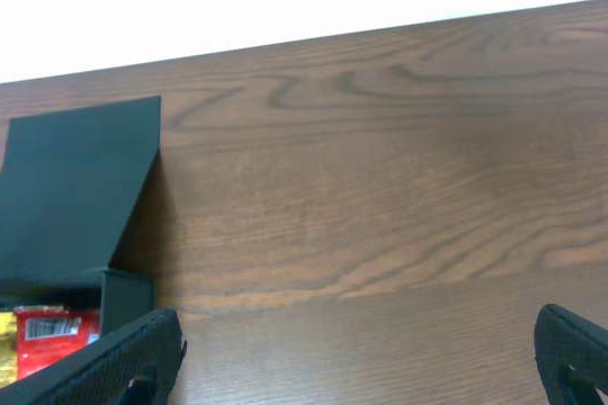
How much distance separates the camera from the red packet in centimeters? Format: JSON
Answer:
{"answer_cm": 35.1}
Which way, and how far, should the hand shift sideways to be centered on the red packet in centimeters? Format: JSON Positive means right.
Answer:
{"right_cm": -28.8}
